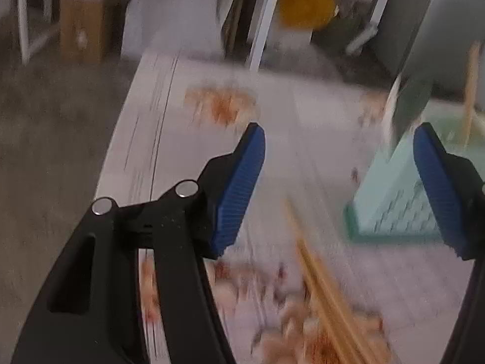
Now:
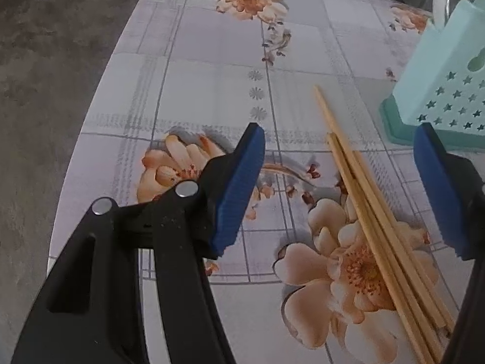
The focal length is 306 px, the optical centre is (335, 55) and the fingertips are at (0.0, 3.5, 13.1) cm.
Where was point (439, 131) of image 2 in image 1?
[394, 236]
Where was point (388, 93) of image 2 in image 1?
[350, 196]
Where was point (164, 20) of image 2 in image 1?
[146, 129]
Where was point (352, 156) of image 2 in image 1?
[315, 259]
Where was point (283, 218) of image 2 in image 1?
[258, 312]
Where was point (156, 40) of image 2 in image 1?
[141, 151]
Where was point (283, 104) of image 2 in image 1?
[255, 212]
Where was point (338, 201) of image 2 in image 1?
[303, 298]
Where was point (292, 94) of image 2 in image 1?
[263, 200]
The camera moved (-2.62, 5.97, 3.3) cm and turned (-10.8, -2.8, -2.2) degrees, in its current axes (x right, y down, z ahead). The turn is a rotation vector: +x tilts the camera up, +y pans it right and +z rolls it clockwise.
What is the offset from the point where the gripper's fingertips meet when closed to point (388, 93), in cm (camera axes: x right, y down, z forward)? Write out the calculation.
Same point in image 1: (350, 196)
Lens distortion: too large to triangulate
Estimated depth ~ 33.1 cm
Right of the camera = (x - centre x) * depth / focal length = (388 - 335) * 33.1 / 306 = 5.7 cm
Down from the camera = (y - centre y) * depth / focal length = (93 - 55) * 33.1 / 306 = 4.1 cm
Offset = (right, down, depth) - fingertips = (5.7, 4.1, 33.1) - (0.0, 3.5, 13.1) = (5.7, 0.6, 20.0) cm
Would the fingertips close on that exact spot? no
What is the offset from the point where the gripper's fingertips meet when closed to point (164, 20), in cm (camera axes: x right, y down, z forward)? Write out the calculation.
Same point in image 1: (146, 129)
Lens distortion: too large to triangulate
Estimated depth ~ 29.4 cm
Right of the camera ~ -18.7 cm
Down from the camera ~ -3.9 cm
Offset = (right, down, depth) - fingertips = (-18.7, -3.9, 29.4) - (0.0, 3.5, 13.1) = (-18.7, -7.4, 16.3) cm
Would the fingertips close on that exact spot? no
